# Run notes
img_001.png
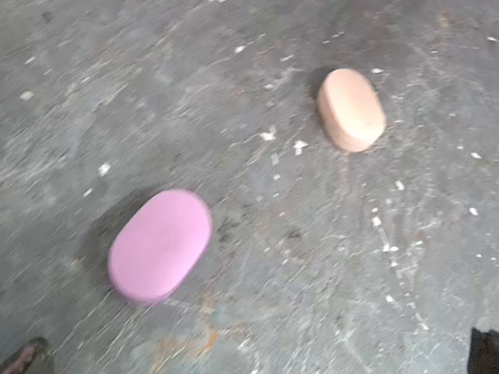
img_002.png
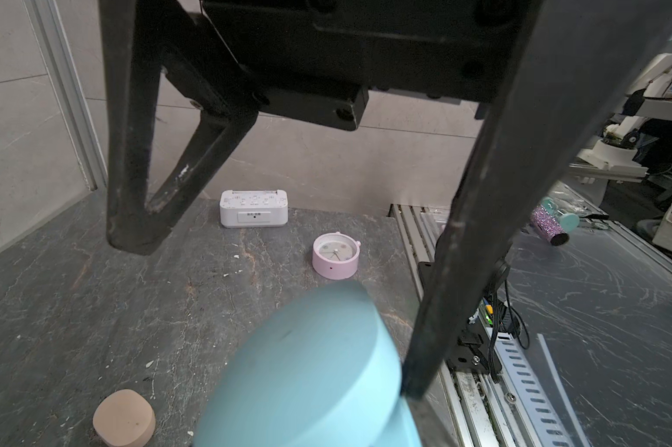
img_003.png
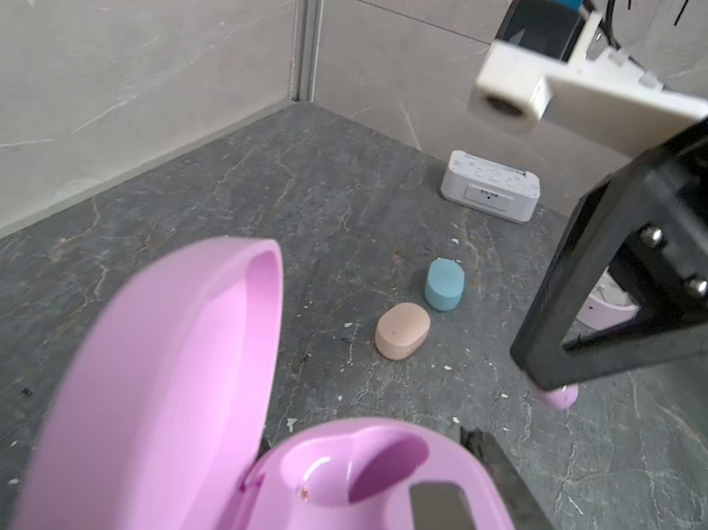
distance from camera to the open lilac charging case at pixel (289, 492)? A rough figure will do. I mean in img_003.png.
69 millimetres
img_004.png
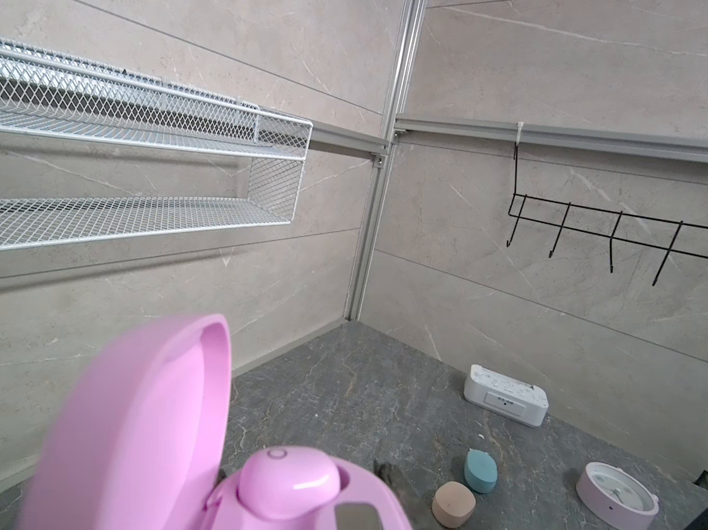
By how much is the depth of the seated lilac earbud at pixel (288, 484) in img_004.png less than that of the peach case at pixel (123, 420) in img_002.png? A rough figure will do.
219 millimetres
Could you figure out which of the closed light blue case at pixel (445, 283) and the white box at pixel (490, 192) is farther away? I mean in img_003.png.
the white box
